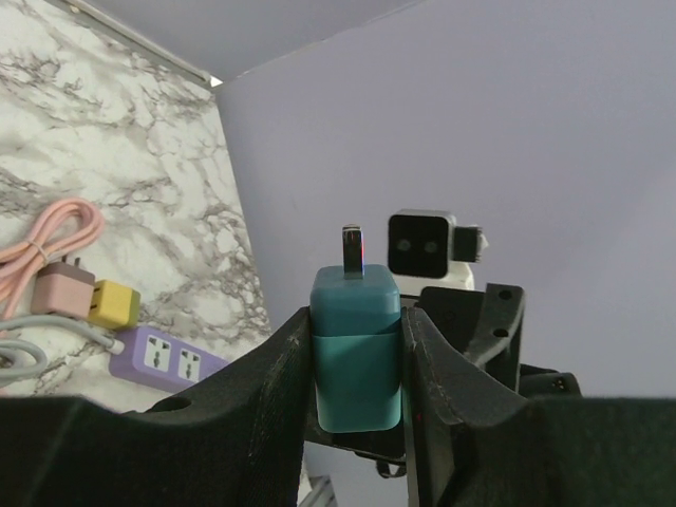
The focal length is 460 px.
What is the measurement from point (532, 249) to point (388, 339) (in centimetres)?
63.8

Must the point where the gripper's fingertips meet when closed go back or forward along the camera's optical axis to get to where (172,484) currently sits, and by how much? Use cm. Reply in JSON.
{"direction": "back", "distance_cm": 9.9}

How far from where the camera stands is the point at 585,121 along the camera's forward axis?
672mm

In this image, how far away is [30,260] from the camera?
0.41m

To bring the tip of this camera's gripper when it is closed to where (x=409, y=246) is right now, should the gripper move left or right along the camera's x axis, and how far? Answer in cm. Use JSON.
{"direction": "right", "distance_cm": 4.0}

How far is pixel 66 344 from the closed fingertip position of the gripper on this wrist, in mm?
399

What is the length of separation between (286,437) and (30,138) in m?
0.50

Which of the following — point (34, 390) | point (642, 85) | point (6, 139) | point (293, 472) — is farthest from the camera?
point (642, 85)

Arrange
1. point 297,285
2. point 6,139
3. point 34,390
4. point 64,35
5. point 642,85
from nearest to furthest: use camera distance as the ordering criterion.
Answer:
point 34,390
point 6,139
point 64,35
point 642,85
point 297,285

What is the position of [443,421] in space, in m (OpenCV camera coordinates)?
(0.014, 0.022, 0.060)

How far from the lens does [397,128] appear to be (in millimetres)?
770

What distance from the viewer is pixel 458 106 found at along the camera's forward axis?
2.414ft

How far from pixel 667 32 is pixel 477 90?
283 mm

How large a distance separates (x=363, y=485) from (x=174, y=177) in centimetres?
59.6

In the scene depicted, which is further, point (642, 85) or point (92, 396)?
point (642, 85)

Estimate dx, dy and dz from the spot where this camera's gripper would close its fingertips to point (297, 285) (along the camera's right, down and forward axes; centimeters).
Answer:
(-7.7, 3.8, 68.0)

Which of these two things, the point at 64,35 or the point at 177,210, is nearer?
the point at 64,35

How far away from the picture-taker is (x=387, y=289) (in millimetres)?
131

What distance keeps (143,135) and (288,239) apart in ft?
0.97

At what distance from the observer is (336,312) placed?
0.13 meters

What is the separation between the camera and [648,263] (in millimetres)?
641

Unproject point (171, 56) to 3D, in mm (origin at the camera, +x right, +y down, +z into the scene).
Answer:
(-256, -305, 736)

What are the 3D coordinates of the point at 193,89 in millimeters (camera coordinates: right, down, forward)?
(-233, -267, 771)

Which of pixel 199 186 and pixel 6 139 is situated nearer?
pixel 6 139

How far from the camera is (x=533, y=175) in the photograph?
69.7 centimetres

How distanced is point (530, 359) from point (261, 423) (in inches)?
28.13

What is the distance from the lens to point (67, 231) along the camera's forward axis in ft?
1.58
